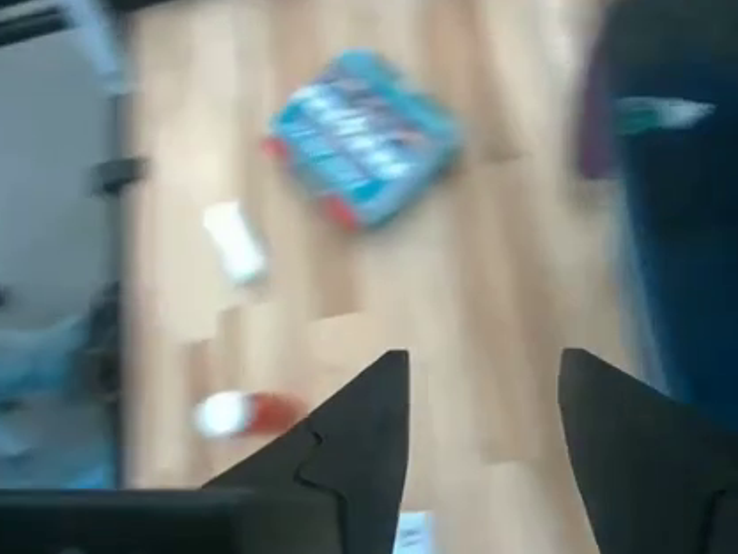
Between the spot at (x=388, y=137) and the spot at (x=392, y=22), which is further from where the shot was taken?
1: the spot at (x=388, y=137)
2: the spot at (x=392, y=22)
2: the spot at (x=392, y=22)
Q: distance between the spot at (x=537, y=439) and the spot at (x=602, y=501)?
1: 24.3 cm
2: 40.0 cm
2: 40.0 cm
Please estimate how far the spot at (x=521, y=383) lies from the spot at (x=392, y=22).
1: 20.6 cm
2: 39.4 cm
2: 39.4 cm
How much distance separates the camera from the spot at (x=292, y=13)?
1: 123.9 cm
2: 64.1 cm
2: 64.1 cm
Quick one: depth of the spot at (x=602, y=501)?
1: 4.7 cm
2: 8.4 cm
2: 8.4 cm
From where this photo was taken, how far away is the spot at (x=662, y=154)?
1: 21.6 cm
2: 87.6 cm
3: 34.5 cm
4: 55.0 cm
3: 34.5 cm
